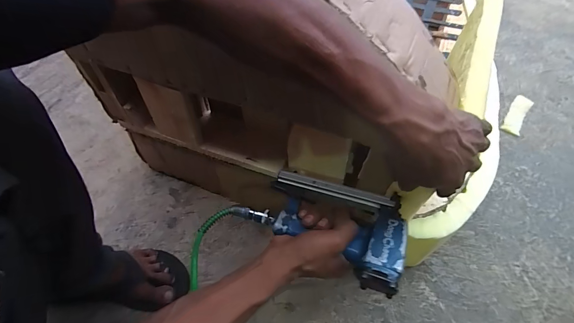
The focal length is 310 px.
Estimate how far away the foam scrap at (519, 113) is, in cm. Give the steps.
Opposite edges: (524, 96), (509, 133)
Physical size ≈ 11.2 cm
Apparent size = sqrt((524 - 509)^2 + (133 - 96)^2) = 40 px
Distance = focal length * physical size / apparent size = 310 * 11.2 / 40 = 86.8 cm
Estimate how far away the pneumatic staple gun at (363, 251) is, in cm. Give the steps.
Opposite edges: (274, 219), (405, 253)
Physical size ≈ 18.3 cm
Apparent size = sqrt((405 - 274)^2 + (253 - 219)^2) = 135 px
Distance = focal length * physical size / apparent size = 310 * 18.3 / 135 = 42.0 cm
